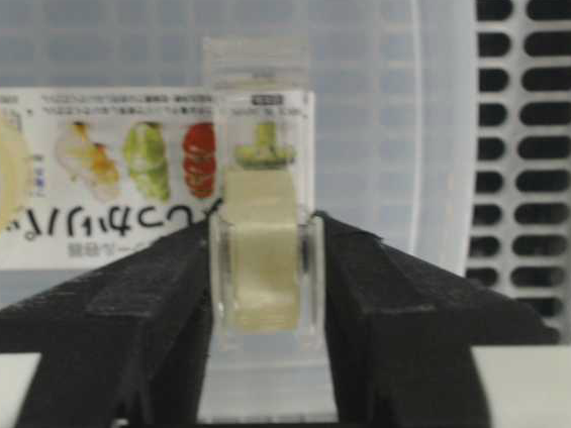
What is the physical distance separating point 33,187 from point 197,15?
0.222 feet

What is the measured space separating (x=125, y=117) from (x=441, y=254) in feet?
0.335

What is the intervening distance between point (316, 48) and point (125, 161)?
63 mm

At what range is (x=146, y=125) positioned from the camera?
0.182 metres

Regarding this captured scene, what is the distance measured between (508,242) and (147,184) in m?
0.169

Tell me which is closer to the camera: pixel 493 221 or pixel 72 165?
pixel 72 165

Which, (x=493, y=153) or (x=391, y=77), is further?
(x=493, y=153)

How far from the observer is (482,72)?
27.0 cm

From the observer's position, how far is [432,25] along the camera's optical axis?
0.600ft

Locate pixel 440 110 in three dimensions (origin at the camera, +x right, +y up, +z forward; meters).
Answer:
(0.045, 0.030, 0.188)

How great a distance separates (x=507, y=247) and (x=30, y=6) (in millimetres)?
211

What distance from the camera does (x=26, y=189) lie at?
0.588ft

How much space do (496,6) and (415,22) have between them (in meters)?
0.101

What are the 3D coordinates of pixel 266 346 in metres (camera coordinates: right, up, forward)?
(-0.006, -0.041, 0.201)

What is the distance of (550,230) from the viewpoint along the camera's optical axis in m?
0.281

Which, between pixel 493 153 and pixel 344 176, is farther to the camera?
pixel 493 153

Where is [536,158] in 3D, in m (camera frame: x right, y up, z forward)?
(0.109, 0.024, 0.279)

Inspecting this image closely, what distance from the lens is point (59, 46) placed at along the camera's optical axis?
177 millimetres

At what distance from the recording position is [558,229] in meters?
0.281

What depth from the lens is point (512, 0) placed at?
0.259m

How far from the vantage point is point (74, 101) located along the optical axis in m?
0.179
